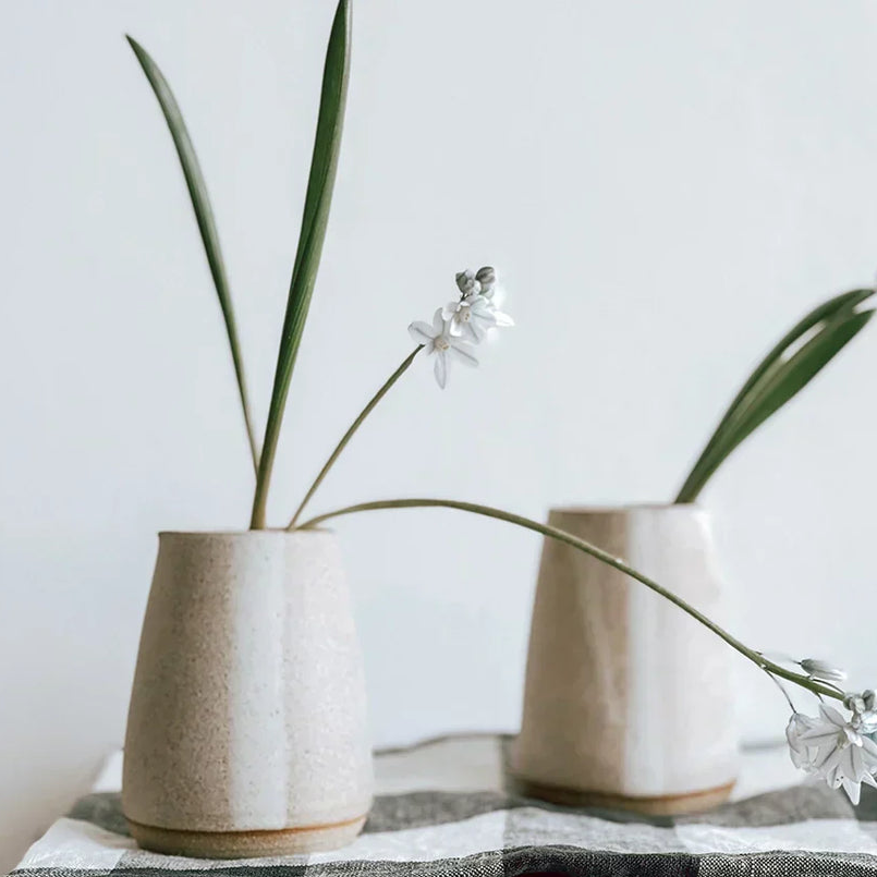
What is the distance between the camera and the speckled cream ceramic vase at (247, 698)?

around 17.3 in

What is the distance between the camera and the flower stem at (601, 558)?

around 16.6 in

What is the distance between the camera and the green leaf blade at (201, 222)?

around 17.2 in

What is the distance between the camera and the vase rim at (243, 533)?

around 17.5 in

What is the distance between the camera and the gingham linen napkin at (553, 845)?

around 17.3 in

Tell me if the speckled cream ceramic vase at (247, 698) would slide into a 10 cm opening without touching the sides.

yes

